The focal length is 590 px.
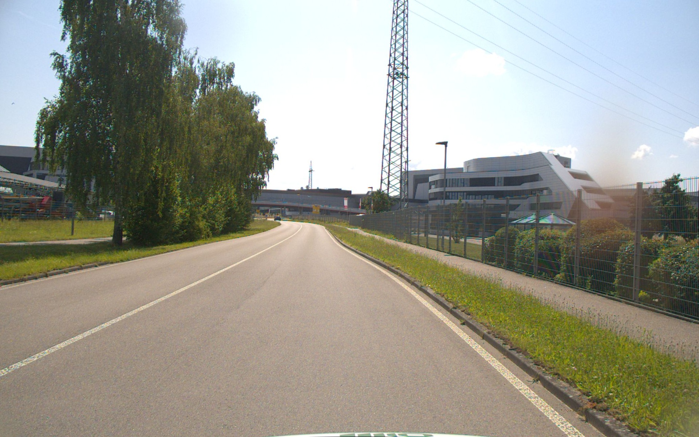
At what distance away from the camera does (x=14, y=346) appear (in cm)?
700

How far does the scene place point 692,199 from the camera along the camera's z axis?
9075mm

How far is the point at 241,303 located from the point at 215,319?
1.62 m

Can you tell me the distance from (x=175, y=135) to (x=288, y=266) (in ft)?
38.5

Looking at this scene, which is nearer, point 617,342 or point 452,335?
point 617,342

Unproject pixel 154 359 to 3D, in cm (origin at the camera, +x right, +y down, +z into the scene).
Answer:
(-218, 150, 639)

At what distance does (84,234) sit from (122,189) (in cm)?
1327

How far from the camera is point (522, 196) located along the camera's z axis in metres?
16.9

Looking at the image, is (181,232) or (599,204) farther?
(181,232)

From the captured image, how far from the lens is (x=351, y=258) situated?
22.3m

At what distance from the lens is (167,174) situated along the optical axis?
2771cm

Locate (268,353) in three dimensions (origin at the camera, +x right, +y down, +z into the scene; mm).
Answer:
(-999, 1509, 6743)

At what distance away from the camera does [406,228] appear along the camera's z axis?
123ft

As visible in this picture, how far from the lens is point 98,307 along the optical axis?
994 centimetres

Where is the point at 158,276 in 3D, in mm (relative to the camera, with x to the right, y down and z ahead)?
(-5048, 1514, 15047)

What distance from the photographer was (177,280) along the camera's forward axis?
14.2 meters

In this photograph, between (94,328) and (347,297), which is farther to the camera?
(347,297)

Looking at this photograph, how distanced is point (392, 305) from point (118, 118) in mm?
19077

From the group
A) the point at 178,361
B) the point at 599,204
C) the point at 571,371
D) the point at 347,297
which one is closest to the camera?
the point at 571,371

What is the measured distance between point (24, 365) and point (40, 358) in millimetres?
365

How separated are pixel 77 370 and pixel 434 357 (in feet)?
12.2

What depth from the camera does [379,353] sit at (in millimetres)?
6692

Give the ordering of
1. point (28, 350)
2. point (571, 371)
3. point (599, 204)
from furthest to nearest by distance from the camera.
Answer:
point (599, 204)
point (28, 350)
point (571, 371)
